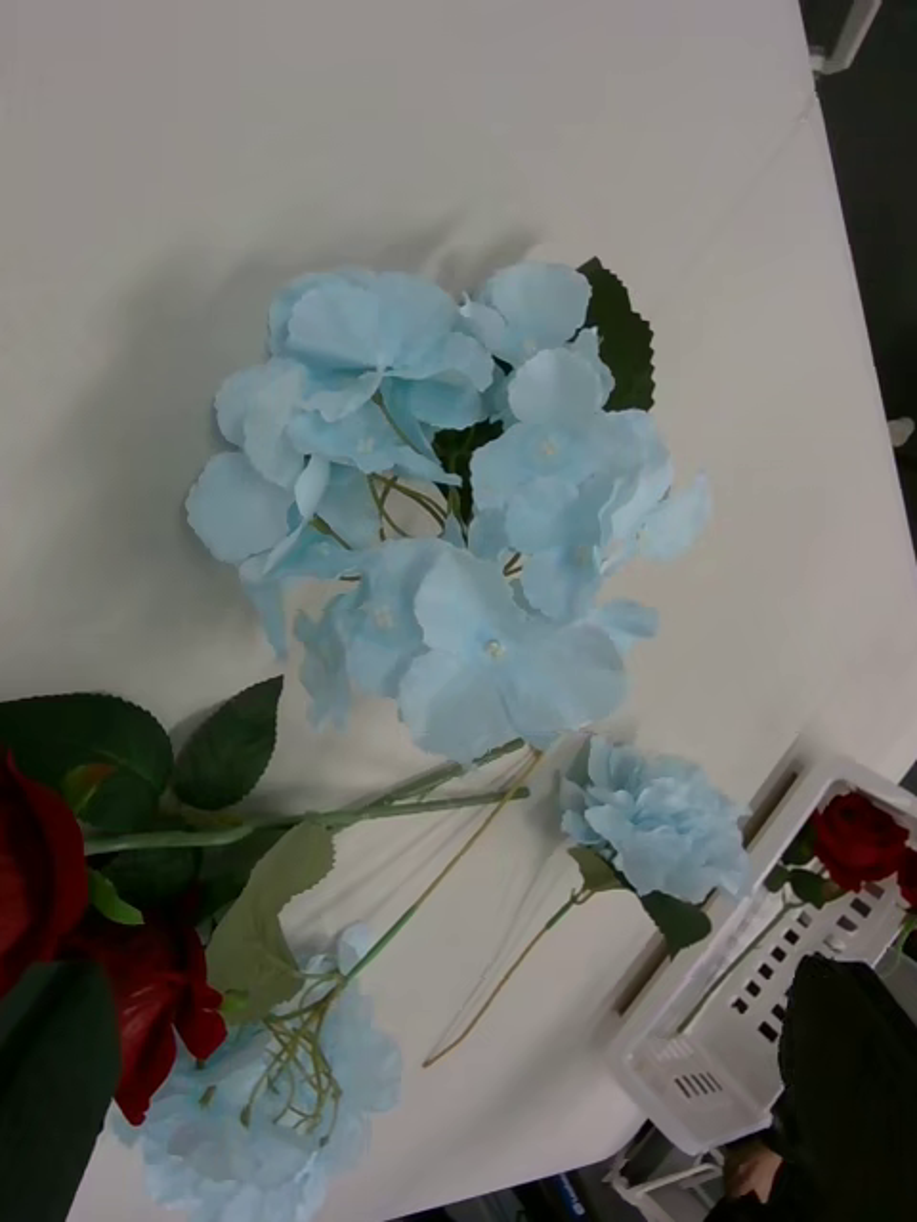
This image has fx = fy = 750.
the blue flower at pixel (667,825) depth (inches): 16.8
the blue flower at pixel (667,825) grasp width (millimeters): 119
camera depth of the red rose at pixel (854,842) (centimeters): 66.9
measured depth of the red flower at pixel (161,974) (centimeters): 26.3
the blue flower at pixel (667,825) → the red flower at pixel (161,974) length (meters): 0.278
